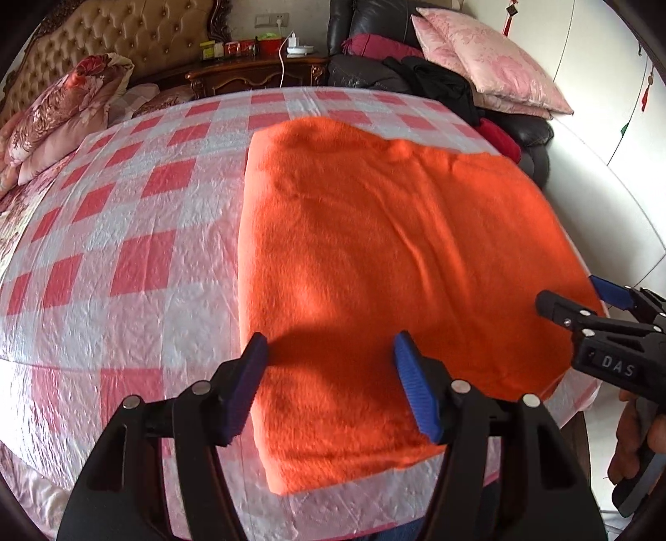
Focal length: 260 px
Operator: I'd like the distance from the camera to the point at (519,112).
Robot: ~65.1 centimetres
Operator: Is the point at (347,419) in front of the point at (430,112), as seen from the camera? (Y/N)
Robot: Y
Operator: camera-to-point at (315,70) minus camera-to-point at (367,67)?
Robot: ~21.1 centimetres
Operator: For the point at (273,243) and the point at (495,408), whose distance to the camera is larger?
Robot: the point at (273,243)
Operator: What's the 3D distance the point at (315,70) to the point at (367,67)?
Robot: ~33.9 centimetres
